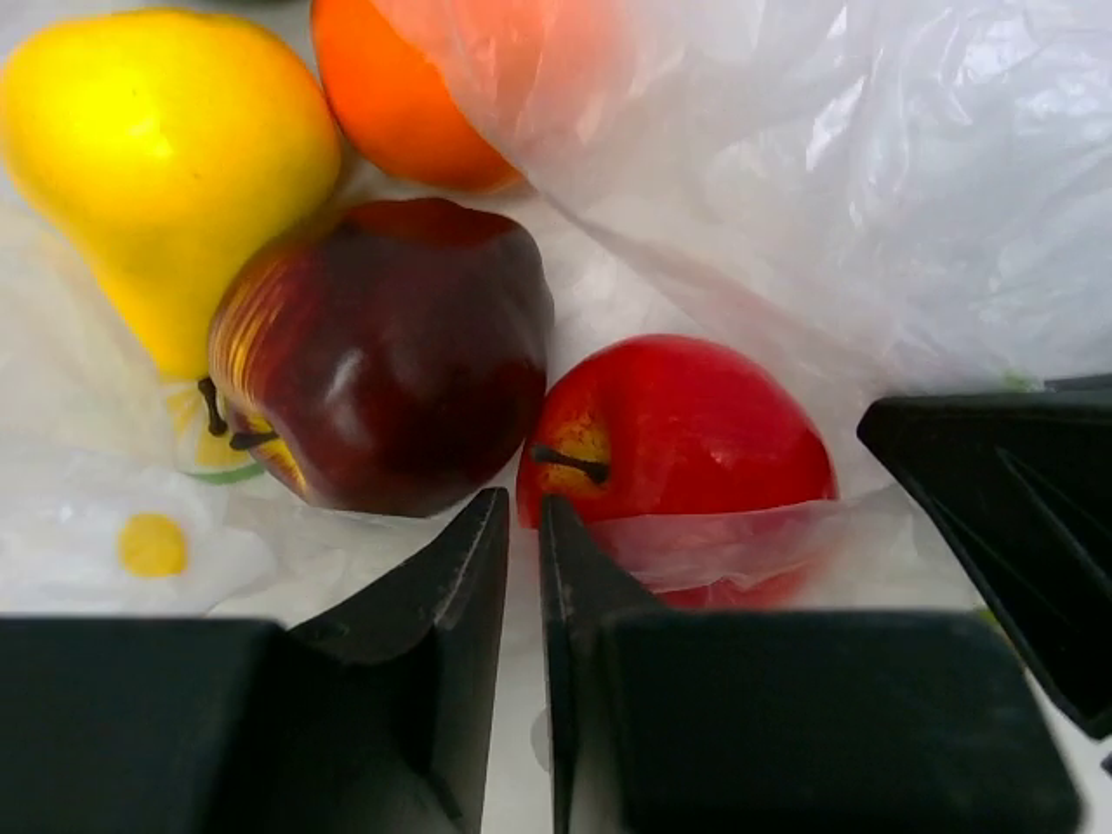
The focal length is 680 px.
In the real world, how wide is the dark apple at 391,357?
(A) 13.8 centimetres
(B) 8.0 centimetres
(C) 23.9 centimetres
(B) 8.0 centimetres
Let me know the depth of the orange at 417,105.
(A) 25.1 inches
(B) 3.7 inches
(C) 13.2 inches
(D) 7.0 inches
(D) 7.0 inches
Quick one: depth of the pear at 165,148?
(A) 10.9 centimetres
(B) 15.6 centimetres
(B) 15.6 centimetres
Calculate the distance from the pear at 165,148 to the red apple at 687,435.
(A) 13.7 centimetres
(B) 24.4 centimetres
(A) 13.7 centimetres
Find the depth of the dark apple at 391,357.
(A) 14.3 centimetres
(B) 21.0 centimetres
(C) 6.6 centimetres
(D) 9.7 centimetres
(A) 14.3 centimetres
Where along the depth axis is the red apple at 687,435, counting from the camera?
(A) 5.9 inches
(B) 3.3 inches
(A) 5.9 inches
